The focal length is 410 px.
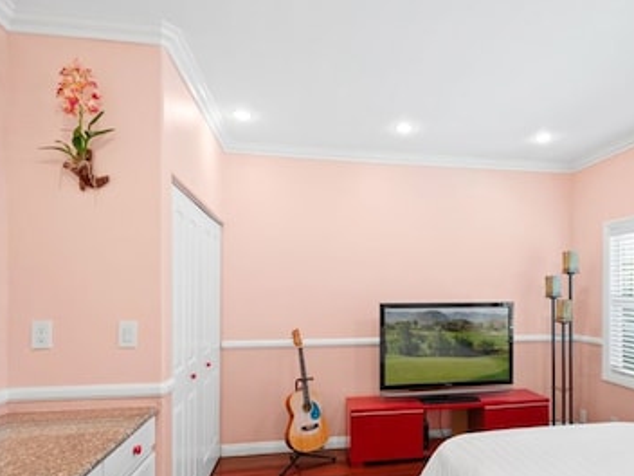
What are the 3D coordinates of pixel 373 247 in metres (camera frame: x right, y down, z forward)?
(0.57, 0.11, 3.76)

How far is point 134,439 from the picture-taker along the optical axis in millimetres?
1721

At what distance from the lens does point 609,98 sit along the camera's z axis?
2575mm

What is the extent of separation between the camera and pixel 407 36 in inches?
84.8

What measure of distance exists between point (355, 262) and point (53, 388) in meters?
2.40

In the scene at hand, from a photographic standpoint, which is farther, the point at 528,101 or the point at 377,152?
the point at 377,152

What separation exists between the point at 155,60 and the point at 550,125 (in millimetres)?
2692

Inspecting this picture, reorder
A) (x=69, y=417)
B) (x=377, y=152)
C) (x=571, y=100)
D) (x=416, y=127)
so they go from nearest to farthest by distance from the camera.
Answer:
1. (x=69, y=417)
2. (x=571, y=100)
3. (x=416, y=127)
4. (x=377, y=152)

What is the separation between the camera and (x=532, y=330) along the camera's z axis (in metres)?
3.69

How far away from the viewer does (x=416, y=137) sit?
3.47 m

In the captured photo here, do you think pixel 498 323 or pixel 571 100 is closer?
pixel 571 100

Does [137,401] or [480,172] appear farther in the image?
[480,172]

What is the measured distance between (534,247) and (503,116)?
4.97ft

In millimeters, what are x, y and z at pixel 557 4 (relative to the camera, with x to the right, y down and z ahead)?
(1087, -1022, 1813)

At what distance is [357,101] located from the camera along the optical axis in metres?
2.90

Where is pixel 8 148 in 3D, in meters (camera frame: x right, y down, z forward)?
(-1.31, -0.36, 2.10)

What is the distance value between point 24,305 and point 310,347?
2108 millimetres

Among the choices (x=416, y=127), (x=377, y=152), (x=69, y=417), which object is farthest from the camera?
(x=377, y=152)

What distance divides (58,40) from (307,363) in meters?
2.64

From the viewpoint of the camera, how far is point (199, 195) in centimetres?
281

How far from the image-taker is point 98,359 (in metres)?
2.00

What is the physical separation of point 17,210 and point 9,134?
13.1 inches

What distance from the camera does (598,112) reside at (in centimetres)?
278
